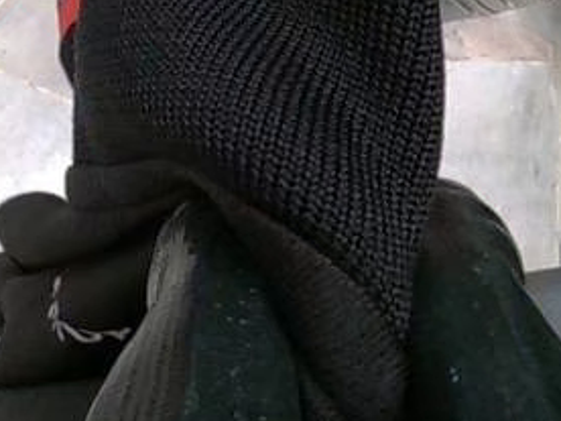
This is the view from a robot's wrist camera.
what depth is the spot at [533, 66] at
about 99.6 centimetres
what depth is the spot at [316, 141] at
about 6.9 centimetres
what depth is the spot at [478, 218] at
about 7.2 centimetres
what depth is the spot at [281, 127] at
about 6.9 centimetres
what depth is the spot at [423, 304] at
about 6.5 centimetres
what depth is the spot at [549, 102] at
about 99.2 centimetres
